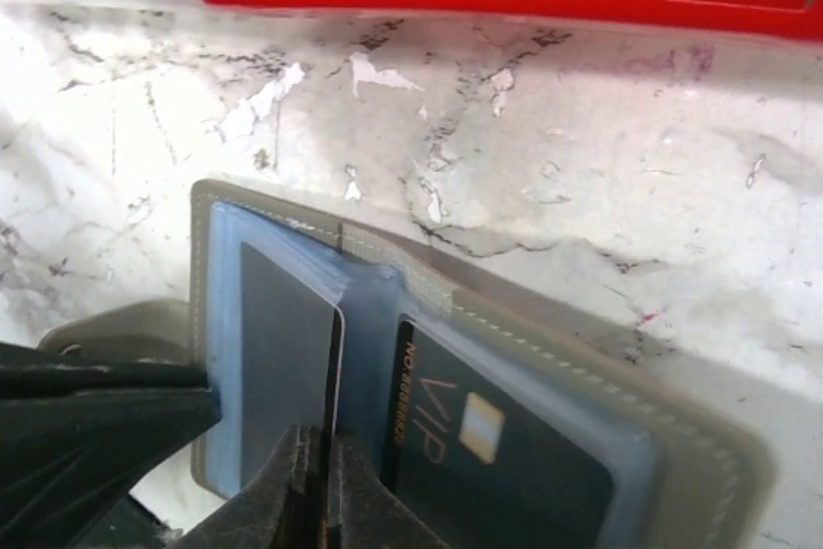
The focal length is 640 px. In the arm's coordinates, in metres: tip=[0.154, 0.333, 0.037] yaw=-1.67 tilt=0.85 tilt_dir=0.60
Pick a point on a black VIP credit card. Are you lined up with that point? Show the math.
Black VIP credit card: pixel (501, 484)
Spot straight below the gripper: (388, 410)
Offset right in the image ≈ 0.040 m
Offset up in the image ≈ -0.003 m
Image right, in the arm's axes = (cos(yaw), sin(yaw)) = (cos(-1.67), sin(-1.67)) = (-0.099, -0.995)
Image up, in the arm's axes = (-sin(yaw), cos(yaw)) = (0.995, -0.099)
Move = offset right × image right + offset up × image up = 0.040 × (-0.099, -0.995) + (-0.003) × (0.995, -0.099) = (-0.007, -0.040) m
New position = tip + move = (0.154, 0.333) + (-0.007, -0.040) = (0.147, 0.293) m
Distance to move = √((-0.007)² + (-0.040)²) = 0.041 m
Lined up (within 0.02 m)? 0.041 ≥ 0.02, so no
